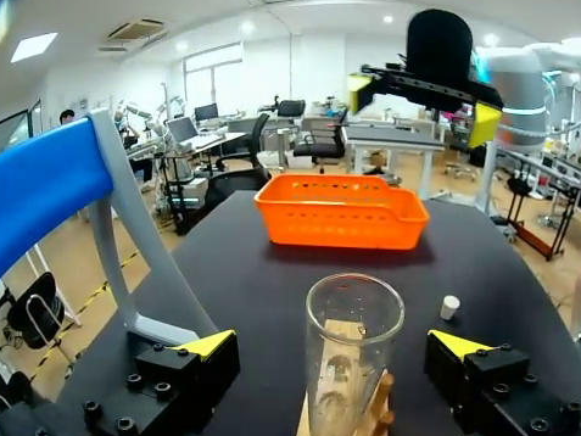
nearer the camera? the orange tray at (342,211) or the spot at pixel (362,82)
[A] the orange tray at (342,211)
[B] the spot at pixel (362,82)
B
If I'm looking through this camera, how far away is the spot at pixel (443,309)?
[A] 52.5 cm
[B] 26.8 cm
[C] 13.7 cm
B
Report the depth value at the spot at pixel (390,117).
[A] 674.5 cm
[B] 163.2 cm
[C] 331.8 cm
C
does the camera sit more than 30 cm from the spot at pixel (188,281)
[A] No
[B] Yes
B
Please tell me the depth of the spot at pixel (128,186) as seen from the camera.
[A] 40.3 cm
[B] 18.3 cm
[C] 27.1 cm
B
